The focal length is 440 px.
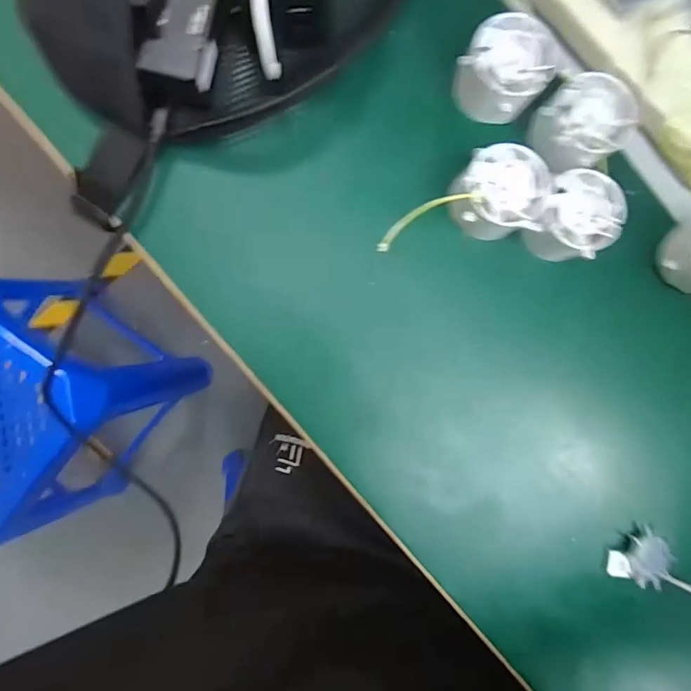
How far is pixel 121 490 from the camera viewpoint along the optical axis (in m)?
0.866

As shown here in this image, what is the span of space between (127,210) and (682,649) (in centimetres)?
49.3

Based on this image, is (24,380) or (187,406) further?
(187,406)

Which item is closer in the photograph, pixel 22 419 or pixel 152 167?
pixel 152 167

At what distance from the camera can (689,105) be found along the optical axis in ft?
1.007

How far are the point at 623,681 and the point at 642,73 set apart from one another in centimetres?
42.1

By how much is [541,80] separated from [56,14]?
0.917ft

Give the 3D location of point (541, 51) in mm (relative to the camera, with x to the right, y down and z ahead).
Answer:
(119, -178, 268)

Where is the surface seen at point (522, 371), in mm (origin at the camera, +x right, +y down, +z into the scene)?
(157, 23, 390)

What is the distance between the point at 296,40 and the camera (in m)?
0.281

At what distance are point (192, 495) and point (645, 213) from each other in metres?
1.009

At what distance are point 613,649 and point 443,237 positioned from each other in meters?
0.329

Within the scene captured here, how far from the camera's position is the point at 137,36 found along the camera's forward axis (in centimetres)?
24.2

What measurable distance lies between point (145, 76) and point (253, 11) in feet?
0.245

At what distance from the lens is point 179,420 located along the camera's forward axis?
39.95 inches

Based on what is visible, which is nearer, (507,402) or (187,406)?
(507,402)

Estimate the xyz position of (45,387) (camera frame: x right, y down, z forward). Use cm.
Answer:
(-38.2, 5.3, 56.1)

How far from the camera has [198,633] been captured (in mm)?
358

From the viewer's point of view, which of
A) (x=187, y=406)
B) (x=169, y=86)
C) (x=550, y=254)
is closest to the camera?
(x=169, y=86)

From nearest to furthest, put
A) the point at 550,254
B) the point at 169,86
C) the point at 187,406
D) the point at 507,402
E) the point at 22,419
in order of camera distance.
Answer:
1. the point at 169,86
2. the point at 550,254
3. the point at 507,402
4. the point at 22,419
5. the point at 187,406

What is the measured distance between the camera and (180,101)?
269mm

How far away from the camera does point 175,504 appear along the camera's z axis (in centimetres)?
100.3

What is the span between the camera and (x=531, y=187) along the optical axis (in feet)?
0.887
